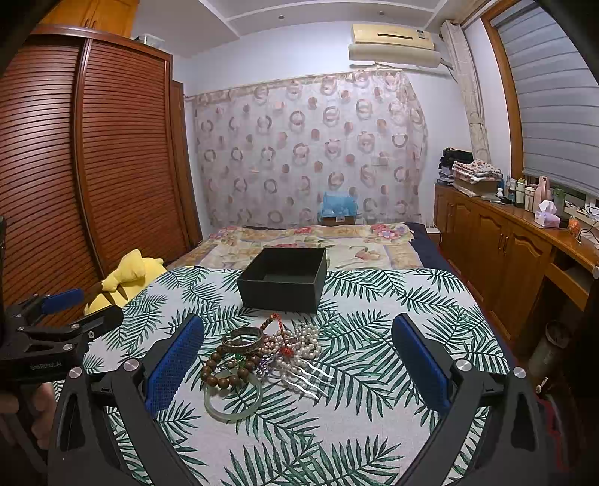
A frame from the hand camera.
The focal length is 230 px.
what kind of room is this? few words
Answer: a bedroom
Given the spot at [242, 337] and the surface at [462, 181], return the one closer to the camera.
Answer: spot at [242, 337]
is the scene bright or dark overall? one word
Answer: Bright
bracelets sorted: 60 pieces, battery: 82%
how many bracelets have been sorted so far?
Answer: 60 pieces have been sorted so far.
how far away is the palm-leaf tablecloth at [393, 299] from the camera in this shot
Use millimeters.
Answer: 356
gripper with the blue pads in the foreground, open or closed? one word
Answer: Open
